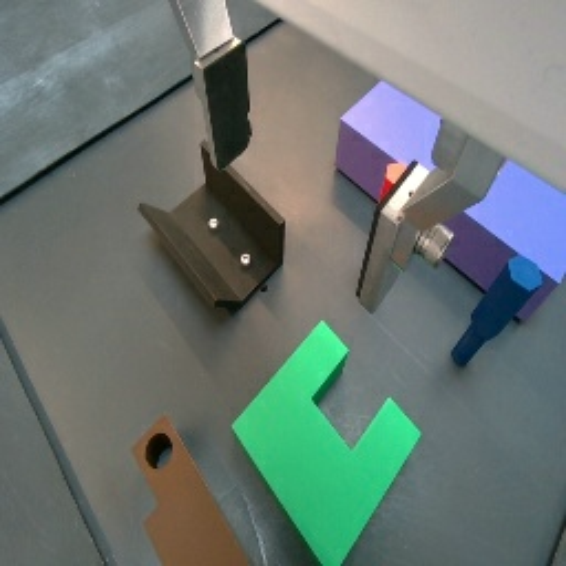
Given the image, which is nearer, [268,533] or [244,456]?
[268,533]

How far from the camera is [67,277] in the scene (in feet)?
1.14

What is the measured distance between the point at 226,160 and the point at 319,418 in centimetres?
16.7

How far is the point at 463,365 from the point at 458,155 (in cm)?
25.9

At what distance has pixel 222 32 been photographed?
120 mm

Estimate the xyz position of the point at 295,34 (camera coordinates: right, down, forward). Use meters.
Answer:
(0.029, -0.297, 0.546)

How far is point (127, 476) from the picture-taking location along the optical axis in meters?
0.27

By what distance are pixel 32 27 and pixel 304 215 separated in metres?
0.35

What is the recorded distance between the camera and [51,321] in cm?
32.5

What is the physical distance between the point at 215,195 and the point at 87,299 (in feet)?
0.50

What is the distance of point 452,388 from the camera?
298 mm

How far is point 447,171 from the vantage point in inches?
3.68

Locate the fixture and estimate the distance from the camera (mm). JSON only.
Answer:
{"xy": [217, 235], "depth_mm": 362}

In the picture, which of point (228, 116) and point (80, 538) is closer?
point (228, 116)

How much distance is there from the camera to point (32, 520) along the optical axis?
0.23m

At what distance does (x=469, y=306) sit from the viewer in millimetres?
333

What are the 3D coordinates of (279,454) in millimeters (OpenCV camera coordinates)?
(2, 92, 246)

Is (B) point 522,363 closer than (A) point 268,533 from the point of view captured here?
No
